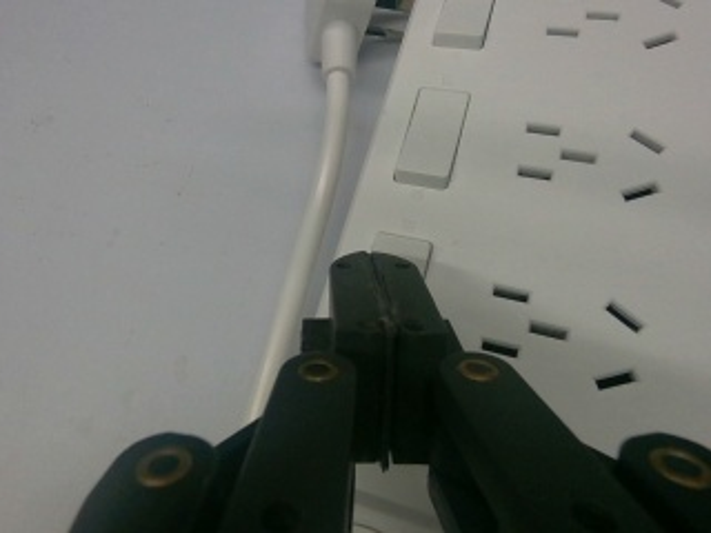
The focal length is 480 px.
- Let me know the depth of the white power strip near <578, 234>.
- 4.4 inches
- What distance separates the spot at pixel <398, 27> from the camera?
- 6.4 inches
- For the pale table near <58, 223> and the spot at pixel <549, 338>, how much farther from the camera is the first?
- 2.4 inches
